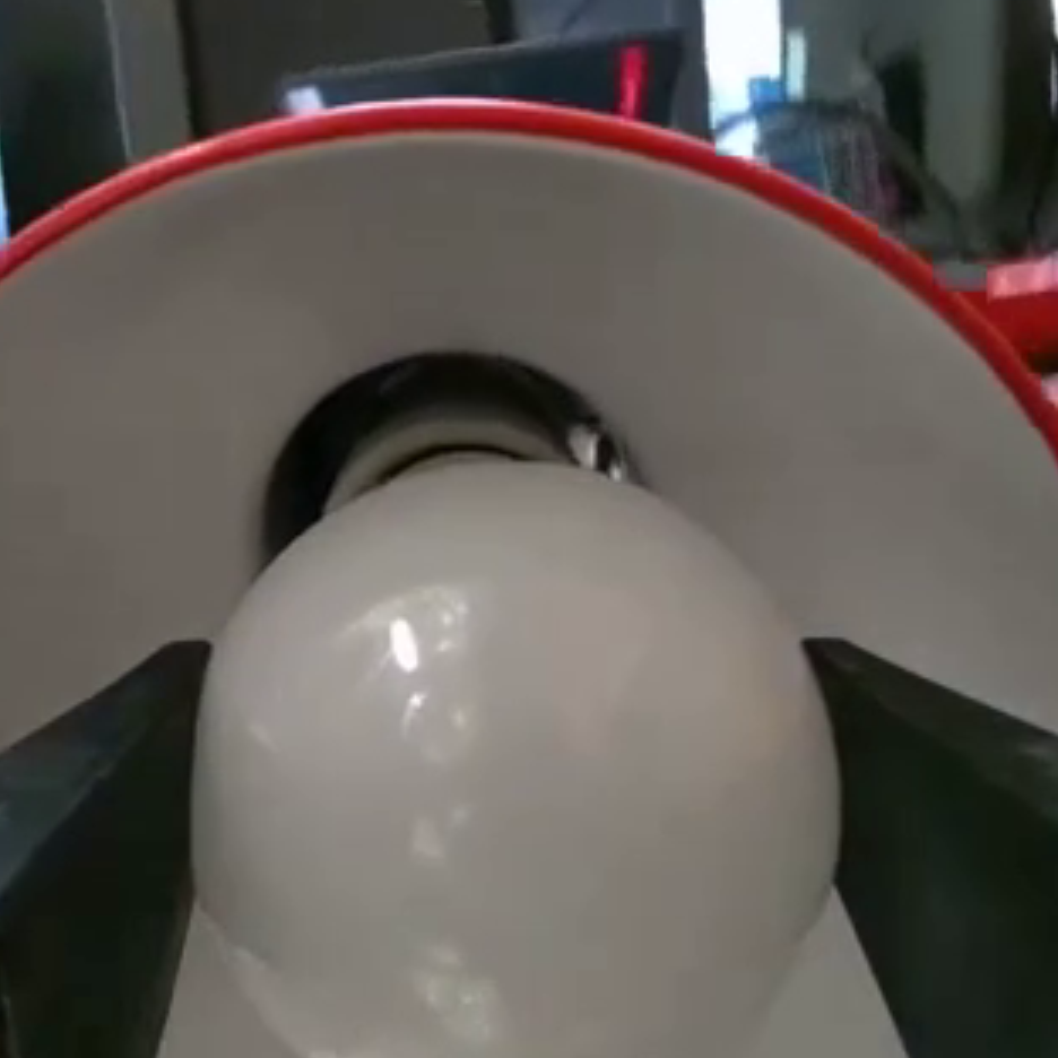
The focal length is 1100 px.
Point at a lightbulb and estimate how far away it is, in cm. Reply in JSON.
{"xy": [513, 768], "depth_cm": 8.1}
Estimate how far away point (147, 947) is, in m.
0.084
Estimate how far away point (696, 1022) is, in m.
0.083
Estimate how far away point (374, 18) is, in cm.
295.0
